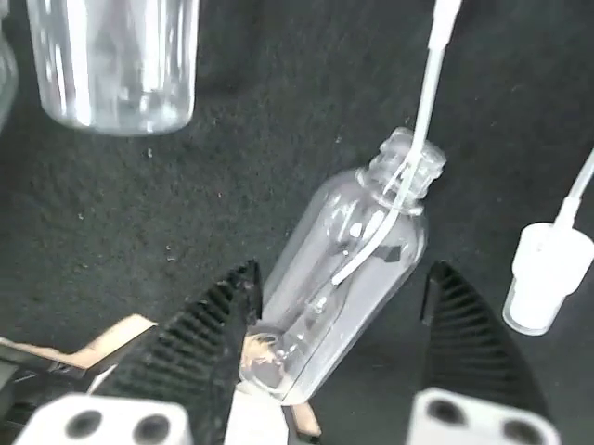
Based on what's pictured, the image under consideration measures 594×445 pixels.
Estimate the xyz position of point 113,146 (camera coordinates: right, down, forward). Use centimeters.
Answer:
(-6.4, -2.5, 15.3)

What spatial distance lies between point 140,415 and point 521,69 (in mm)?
137

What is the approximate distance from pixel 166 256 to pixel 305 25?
0.105m

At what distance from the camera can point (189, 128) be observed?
14.7 centimetres

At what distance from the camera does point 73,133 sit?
15.0 centimetres

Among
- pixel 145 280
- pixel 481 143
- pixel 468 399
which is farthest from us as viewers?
pixel 145 280

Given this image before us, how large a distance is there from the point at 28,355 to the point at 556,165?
253 mm

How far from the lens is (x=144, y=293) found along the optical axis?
0.617ft

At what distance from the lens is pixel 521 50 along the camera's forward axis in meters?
0.127

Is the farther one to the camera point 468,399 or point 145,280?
point 145,280

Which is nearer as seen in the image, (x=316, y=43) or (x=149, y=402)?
(x=149, y=402)

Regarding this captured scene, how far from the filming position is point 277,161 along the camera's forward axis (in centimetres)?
15.1

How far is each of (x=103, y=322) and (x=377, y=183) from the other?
0.145m

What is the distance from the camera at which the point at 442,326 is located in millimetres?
101

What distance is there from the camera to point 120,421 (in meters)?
0.075

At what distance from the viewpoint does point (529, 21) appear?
0.123 metres

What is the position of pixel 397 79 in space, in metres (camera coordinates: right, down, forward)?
(0.033, -0.043, 0.133)
